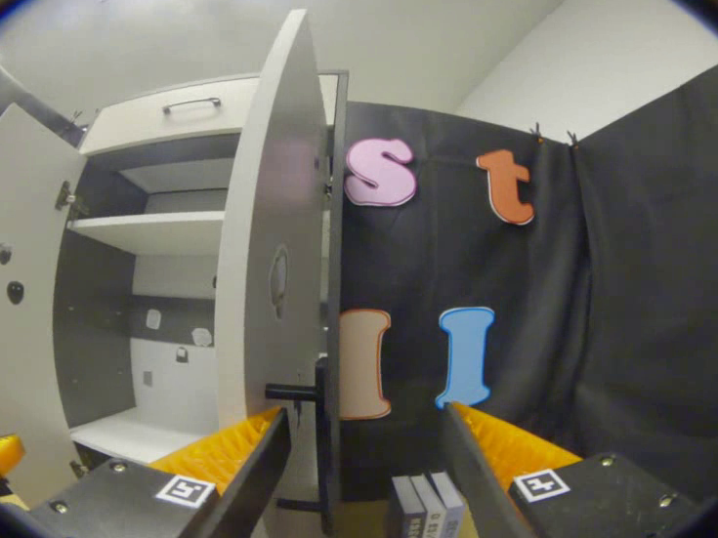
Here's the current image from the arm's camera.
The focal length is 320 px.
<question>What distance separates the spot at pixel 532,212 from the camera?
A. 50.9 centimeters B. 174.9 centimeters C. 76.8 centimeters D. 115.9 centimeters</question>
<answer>C</answer>
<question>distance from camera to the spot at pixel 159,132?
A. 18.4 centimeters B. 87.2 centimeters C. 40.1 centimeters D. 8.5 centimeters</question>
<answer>C</answer>
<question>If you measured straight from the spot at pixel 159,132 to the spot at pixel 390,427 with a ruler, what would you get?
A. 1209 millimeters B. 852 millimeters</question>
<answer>B</answer>
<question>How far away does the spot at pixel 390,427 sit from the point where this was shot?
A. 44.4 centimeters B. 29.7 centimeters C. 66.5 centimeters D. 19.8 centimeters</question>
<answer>C</answer>
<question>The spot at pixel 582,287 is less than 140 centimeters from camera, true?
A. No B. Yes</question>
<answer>B</answer>
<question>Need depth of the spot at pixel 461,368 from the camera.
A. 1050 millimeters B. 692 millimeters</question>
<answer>B</answer>
